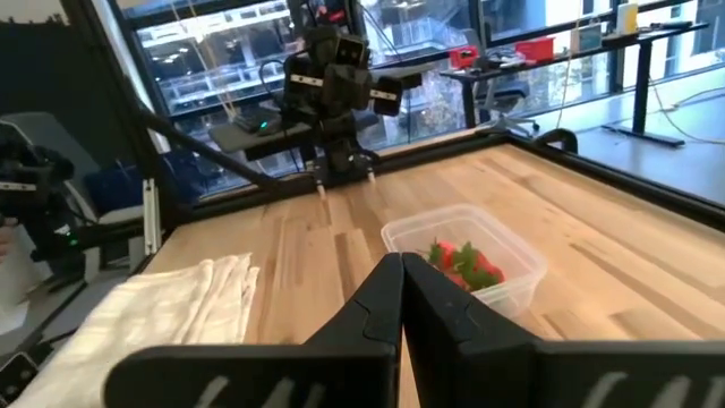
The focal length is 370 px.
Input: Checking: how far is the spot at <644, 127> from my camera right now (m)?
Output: The spot at <644, 127> sits about 3.119m away.
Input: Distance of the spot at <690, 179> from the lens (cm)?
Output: Its depth is about 223.8cm.
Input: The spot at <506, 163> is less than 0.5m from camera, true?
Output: No
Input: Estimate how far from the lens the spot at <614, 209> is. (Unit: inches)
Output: Estimated at 18.8in.
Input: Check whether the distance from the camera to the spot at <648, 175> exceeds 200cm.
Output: Yes
